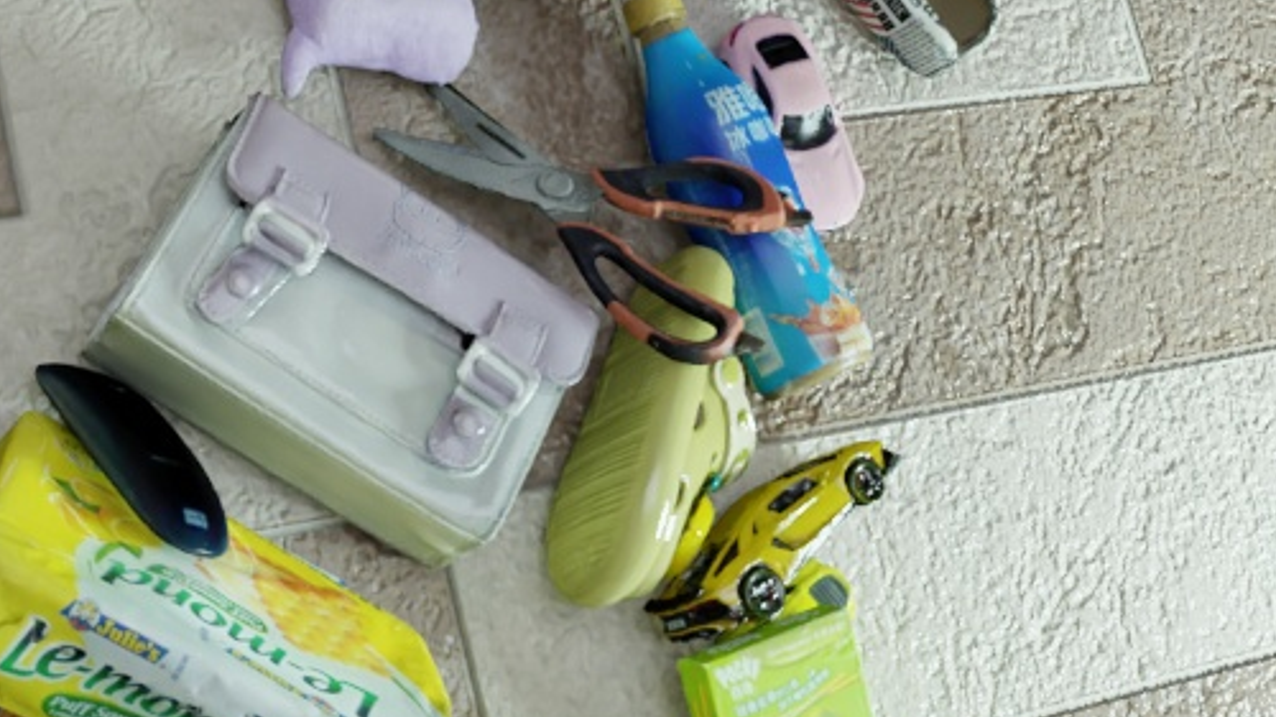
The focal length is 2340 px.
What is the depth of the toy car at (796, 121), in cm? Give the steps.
Edges: (746, 18), (856, 214)
Actual size across the view ≈ 11.9 cm
Size in the image = sqrt((856 - 746)^2 + (214 - 18)^2) = 225 px
Depth = focal length * actual size / size in the image = 2340 * 11.9 / 225 = 123.8 cm
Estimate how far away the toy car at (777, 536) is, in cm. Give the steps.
Edges: (645, 605), (887, 484)
Actual size across the view ≈ 13.2 cm
Size in the image = sqrt((887 - 645)^2 + (605 - 484)^2) = 271 px
Depth = focal length * actual size / size in the image = 2340 * 13.2 / 271 = 114.0 cm
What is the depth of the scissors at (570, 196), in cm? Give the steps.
Edges: (436, 103), (827, 357)
Actual size across the view ≈ 22.6 cm
Size in the image = sqrt((827 - 436)^2 + (357 - 103)^2) = 466 px
Depth = focal length * actual size / size in the image = 2340 * 22.6 / 466 = 113.5 cm
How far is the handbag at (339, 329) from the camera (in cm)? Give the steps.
Edges: (159, 228), (531, 470)
Actual size across the view ≈ 20.4 cm
Size in the image = sqrt((531 - 159)^2 + (470 - 228)^2) = 444 px
Depth = focal length * actual size / size in the image = 2340 * 20.4 / 444 = 107.5 cm
